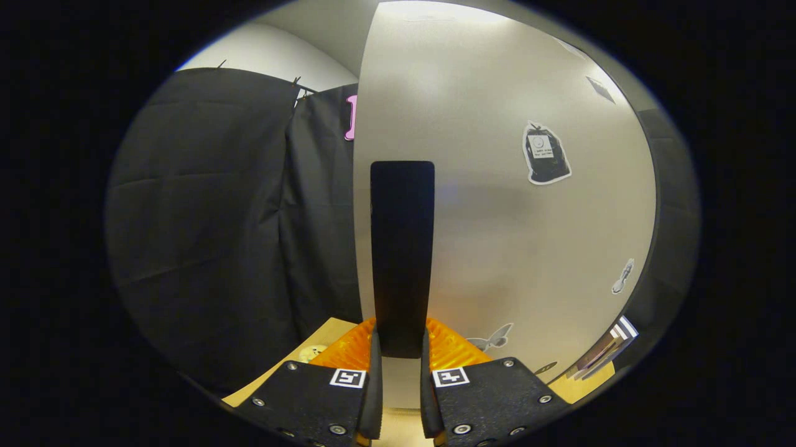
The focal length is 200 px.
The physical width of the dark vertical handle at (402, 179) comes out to 0.03 m.
